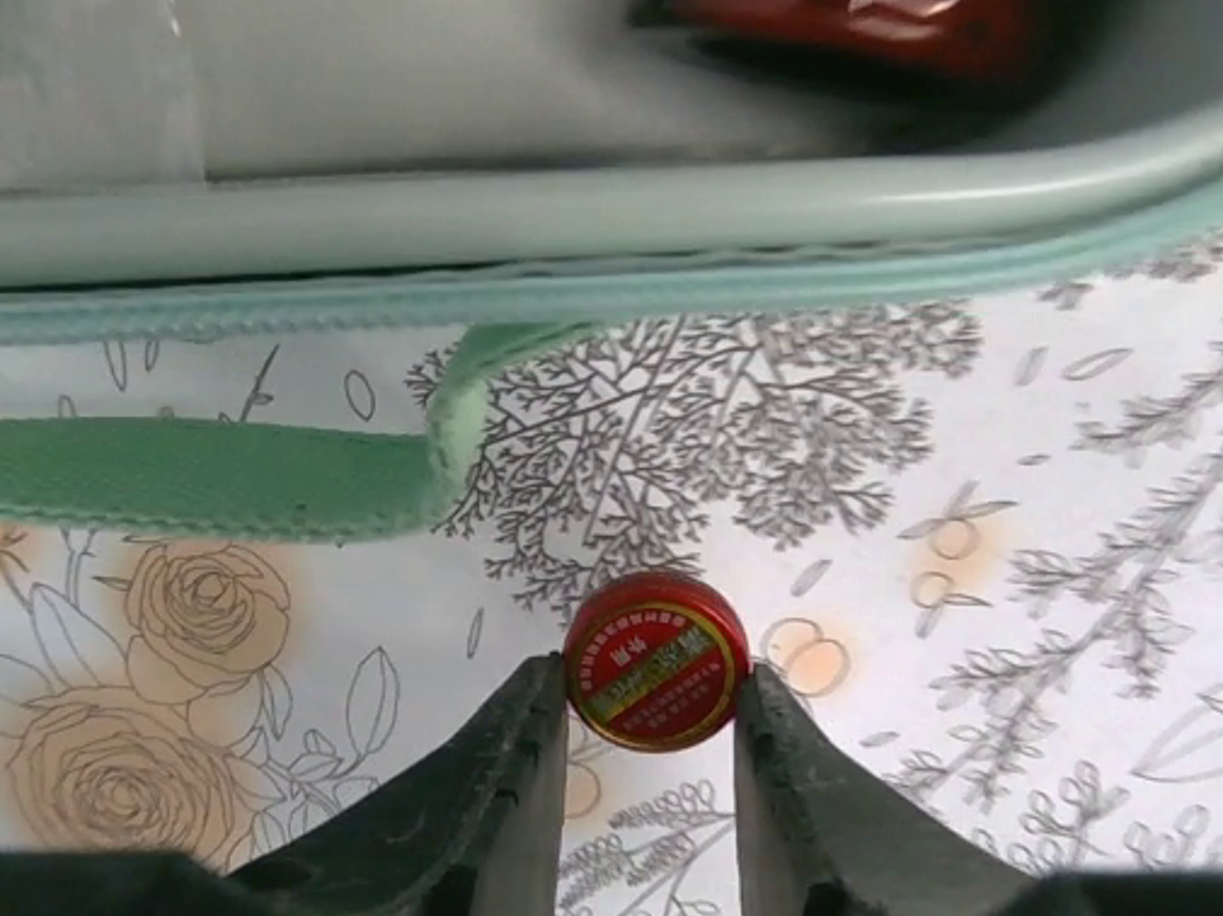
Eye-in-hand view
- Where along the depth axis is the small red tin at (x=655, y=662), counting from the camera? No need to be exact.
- It's about 14 cm away.
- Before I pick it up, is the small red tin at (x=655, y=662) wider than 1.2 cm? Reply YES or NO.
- YES.
